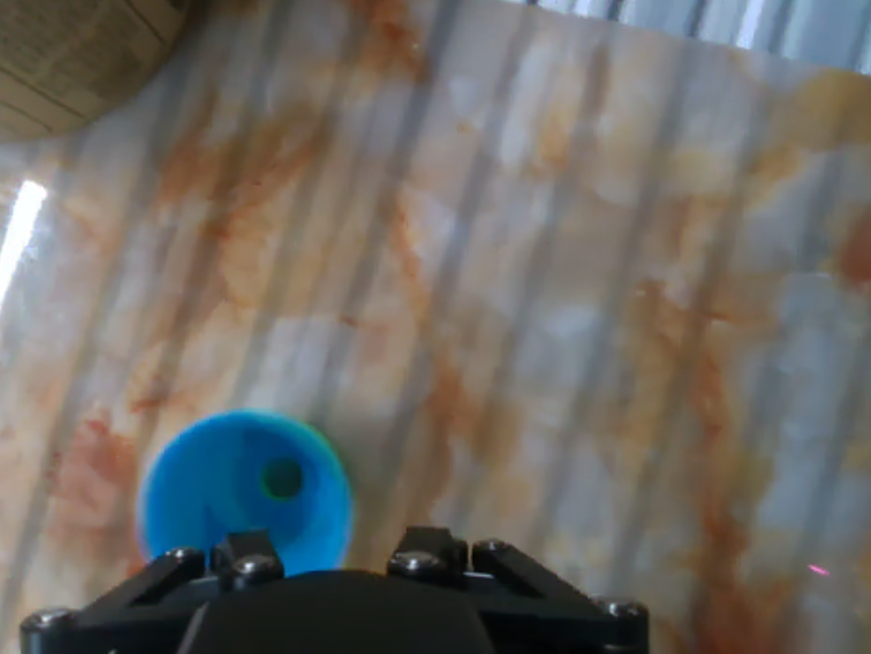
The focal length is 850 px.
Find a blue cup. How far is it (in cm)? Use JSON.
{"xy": [246, 475], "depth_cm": 40.4}
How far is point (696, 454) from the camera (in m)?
0.40
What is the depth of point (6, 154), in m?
0.43
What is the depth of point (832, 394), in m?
0.40
